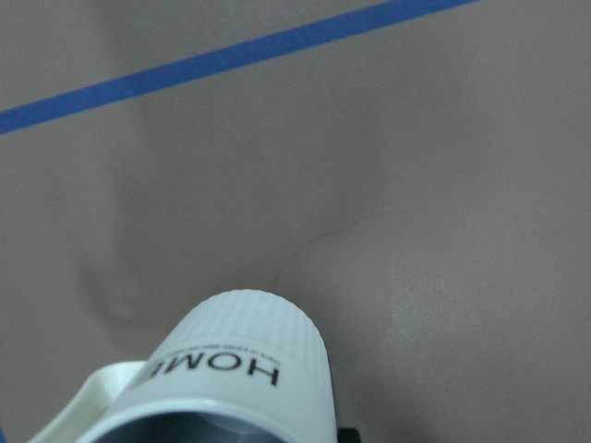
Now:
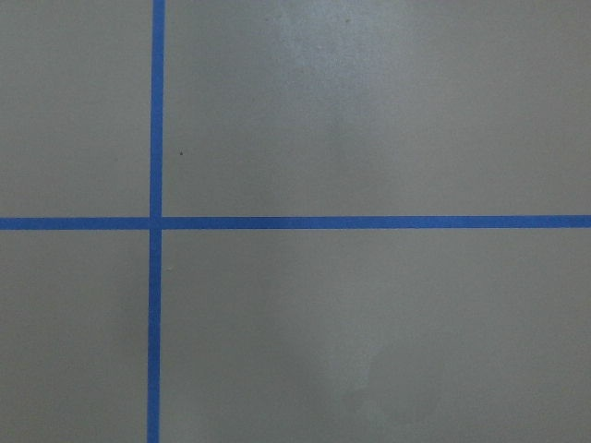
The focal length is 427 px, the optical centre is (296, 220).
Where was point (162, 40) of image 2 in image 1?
out of view
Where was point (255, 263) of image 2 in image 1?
[54, 181]
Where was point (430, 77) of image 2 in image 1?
out of view
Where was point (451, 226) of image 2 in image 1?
[350, 33]
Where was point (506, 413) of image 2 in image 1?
[499, 311]
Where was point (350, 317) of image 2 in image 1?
[225, 228]
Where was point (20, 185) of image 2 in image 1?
out of view
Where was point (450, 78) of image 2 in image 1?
out of view
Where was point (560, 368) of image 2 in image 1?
[576, 224]
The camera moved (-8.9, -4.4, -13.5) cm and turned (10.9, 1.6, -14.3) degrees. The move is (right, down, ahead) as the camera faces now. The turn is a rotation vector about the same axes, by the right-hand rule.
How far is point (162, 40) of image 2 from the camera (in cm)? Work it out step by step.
In image 1: out of view, so can't triangulate
Depth by eye ≈ 35.1 cm
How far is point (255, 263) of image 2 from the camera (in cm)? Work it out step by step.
In image 1: (54, 181)
Lens distortion: small
Without the rotation = (54, 181) rotated by (-10.9, -1.6, 14.3) degrees = (48, 201)
Shift in x = 48 − 255 = -207 px
Pixels from centre = 48 − 296 = -248 px
Depth = (focal length × move right − pixels from centre × move ahead) ÷ shift = (427 × (-8.9) − (-248) × (-13.5)) ÷ (-207) = (-3800.3 − 3348) ÷ (-207) = -7148.3 ÷ (-207) = 34.5 cm
